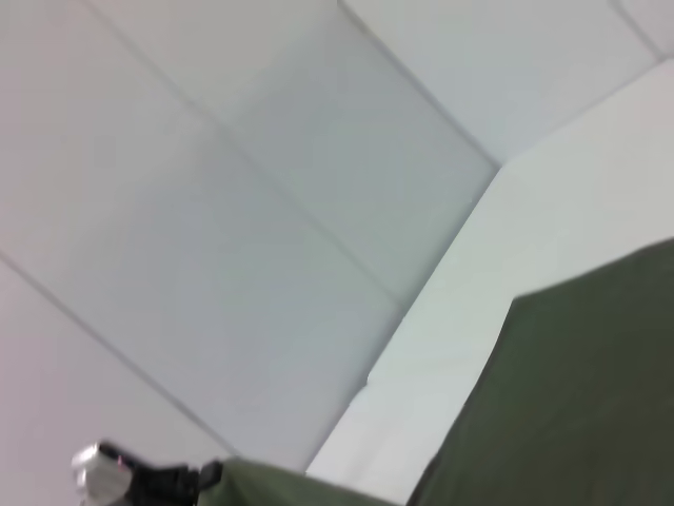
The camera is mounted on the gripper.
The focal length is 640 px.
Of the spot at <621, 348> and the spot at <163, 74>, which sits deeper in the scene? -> the spot at <163, 74>
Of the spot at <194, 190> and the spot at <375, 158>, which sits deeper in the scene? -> the spot at <375, 158>
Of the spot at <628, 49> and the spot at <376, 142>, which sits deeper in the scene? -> the spot at <376, 142>
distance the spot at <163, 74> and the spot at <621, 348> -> 83.3 cm
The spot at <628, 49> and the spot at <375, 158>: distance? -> 46.4 cm
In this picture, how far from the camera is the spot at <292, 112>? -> 117.0 cm
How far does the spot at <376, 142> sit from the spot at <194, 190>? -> 37.9 cm
